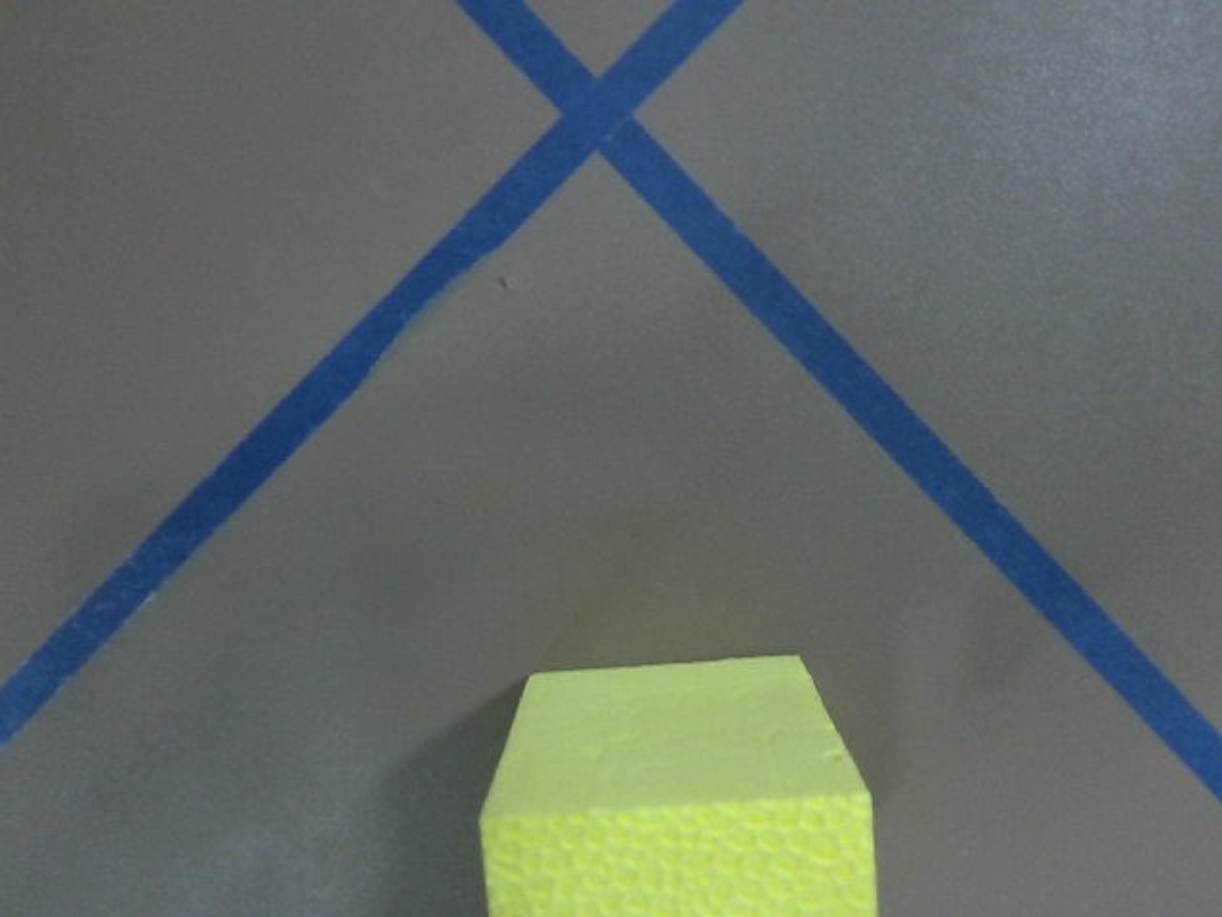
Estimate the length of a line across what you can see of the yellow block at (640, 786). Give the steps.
Actual size ≈ 5.9 cm
Opposite edges: (491, 786), (865, 786)
Size in pixels = 865 − 491 = 374 px
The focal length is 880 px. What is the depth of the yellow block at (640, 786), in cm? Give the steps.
Distance from the camera = focal length × actual size ÷ size in pixels = 880 × 5.9 ÷ 374 = 13.9 cm
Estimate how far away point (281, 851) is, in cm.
20.3
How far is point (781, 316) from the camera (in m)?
0.185
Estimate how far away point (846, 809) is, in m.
0.132
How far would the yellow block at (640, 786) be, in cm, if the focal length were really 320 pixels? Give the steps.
Distance from the camera = focal length × actual size ÷ size in pixels = 320 × 5.9 ÷ 374 = 5.0 cm
